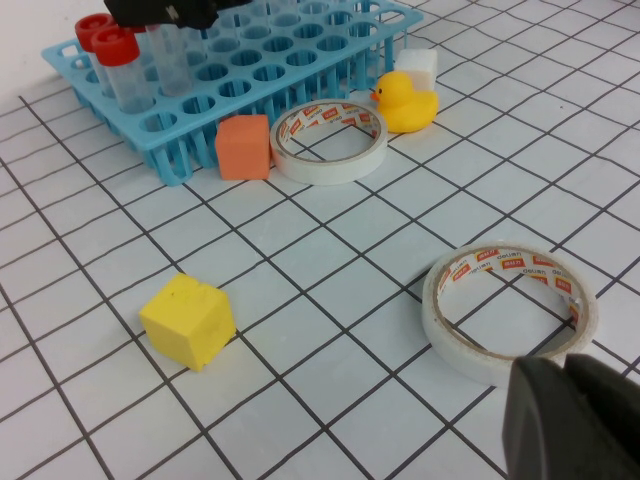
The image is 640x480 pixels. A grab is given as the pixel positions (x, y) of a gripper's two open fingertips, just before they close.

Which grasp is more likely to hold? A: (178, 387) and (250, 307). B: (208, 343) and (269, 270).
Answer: A

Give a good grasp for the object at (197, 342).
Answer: [[131, 345], [251, 309]]

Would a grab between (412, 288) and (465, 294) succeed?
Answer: Yes

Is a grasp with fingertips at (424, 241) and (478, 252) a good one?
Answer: No

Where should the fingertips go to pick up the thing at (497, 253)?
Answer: [[406, 288], [465, 301]]

